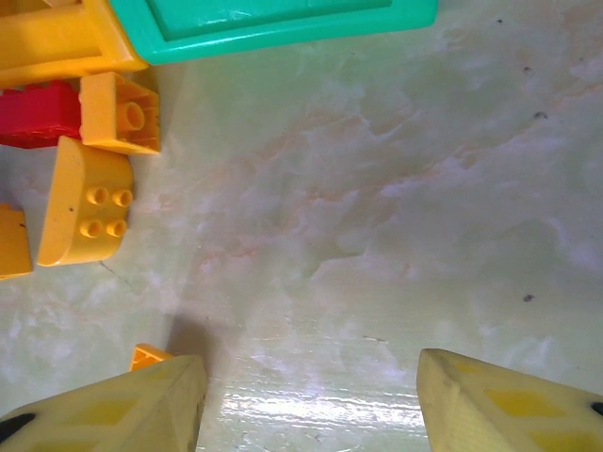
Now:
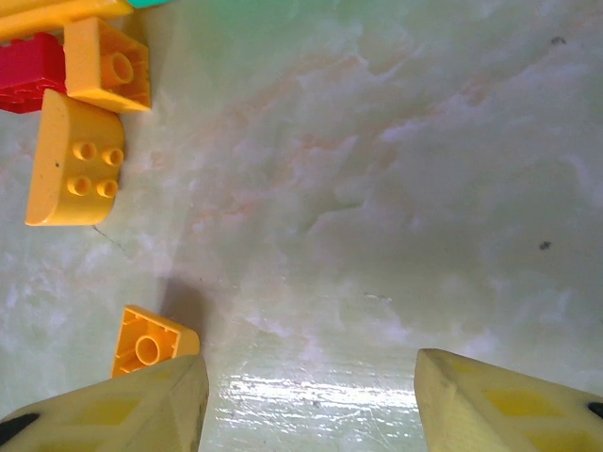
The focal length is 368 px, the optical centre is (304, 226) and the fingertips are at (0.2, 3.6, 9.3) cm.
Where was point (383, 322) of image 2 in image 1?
[382, 363]
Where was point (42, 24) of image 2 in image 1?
[59, 74]
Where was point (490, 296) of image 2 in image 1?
[479, 342]
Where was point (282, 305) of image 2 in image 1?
[285, 344]
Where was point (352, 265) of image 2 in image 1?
[353, 309]
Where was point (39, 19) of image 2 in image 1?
[56, 70]
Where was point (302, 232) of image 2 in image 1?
[306, 276]
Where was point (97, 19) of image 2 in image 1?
[114, 73]
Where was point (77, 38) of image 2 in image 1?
[94, 90]
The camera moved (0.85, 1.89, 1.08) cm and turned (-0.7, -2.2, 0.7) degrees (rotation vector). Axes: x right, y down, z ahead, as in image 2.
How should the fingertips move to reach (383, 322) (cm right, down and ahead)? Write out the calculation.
Match in image 1: (382, 363)
Lens distortion: small
Without the rotation = (382, 363) rotated by (0.7, 2.2, -0.7) degrees = (398, 358)
Parallax in y = 358 - 322 = 36 px
Pixels from centre = 358 - 226 = 132 px
Depth = (focal length * move down - pixels from centre * move ahead) / parallax = (368 * 1.89 - 132 * 1.08) / 36 = (695.52 - 142.56) / 36 = 552.96 / 36 = 15.4 cm
Right of the camera = (x - centre x) * depth / focal length = (383 - 304) * 15.4 / 368 = 3.3 cm
Down from the camera = (y - centre y) * depth / focal length = (322 - 226) * 15.4 / 368 = 4.0 cm
From the fingertips = (right, down, depth) - fingertips = (3.3, 4.0, 15.4) - (0.2, 3.6, 9.3) = (3.1, 0.4, 6.1) cm
Would the fingertips close on that exact spot? no
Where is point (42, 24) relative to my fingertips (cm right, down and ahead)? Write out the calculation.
Match in image 1: (59, 74)
Lens distortion: small
Without the rotation = (59, 74) rotated by (0.7, 2.2, -0.7) degrees = (76, 75)
Parallax in y = 75 - 24 = 51 px
Pixels from centre = 75 - 226 = -151 px
Depth = (focal length * move down - pixels from centre * move ahead) / parallax = (368 * 1.89 - (-151) * 1.08) / 51 = (695.52 - (-163.08)) / 51 = 858.6 / 51 = 16.8 cm
Right of the camera ≈ -12.1 cm
Down from the camera ≈ -9.3 cm
From the fingertips = (right, down, depth) - fingertips = (-12.1, -9.3, 16.8) - (0.2, 3.6, 9.3) = (-12.3, -12.9, 7.5) cm
Would the fingertips close on that exact spot? no
